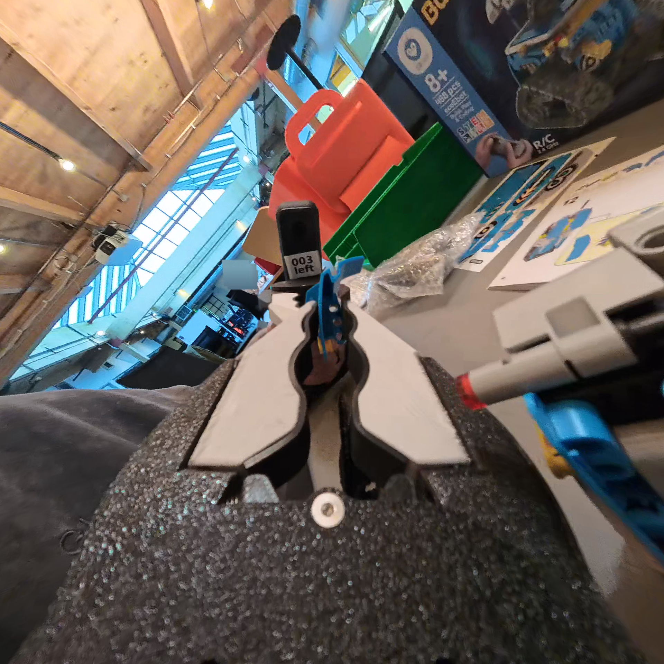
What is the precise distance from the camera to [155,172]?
166.75 inches

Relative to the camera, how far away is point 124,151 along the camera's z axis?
399.1cm

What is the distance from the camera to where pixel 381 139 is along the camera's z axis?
0.615 meters

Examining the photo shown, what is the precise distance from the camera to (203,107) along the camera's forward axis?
4176 mm

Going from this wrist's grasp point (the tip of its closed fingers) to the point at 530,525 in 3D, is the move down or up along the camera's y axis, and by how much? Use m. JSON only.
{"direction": "down", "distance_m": 0.052}

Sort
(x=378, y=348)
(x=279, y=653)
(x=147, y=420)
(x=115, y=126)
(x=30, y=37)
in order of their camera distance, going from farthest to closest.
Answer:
(x=115, y=126) → (x=30, y=37) → (x=147, y=420) → (x=378, y=348) → (x=279, y=653)

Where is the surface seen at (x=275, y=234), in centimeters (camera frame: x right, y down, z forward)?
(-22.5, -38.9, 111.4)

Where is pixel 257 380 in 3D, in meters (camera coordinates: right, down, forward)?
(-0.023, 0.015, 0.086)

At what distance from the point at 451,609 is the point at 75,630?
53mm

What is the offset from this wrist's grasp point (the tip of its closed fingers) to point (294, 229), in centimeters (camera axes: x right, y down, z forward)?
(-3.8, -9.3, 14.2)

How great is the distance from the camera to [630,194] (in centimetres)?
19.1

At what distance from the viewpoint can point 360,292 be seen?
445mm

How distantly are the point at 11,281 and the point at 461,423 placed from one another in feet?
18.987

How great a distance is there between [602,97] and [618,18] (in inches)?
2.40

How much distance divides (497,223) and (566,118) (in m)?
0.121

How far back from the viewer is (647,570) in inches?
3.74

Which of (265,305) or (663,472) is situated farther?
(265,305)

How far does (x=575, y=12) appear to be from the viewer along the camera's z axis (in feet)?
0.757

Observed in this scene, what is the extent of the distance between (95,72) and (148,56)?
2.265 feet

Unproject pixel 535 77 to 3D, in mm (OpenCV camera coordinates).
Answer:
(207, -258, 283)

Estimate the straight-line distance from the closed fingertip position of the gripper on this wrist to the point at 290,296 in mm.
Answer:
109

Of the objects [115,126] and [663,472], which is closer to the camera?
[663,472]

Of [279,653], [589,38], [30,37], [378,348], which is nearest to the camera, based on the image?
[279,653]

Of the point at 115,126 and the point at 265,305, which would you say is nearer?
the point at 265,305

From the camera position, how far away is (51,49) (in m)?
2.461

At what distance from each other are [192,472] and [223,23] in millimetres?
5625

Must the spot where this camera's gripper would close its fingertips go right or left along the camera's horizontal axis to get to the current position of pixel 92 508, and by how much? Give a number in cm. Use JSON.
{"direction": "left", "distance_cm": 21.9}
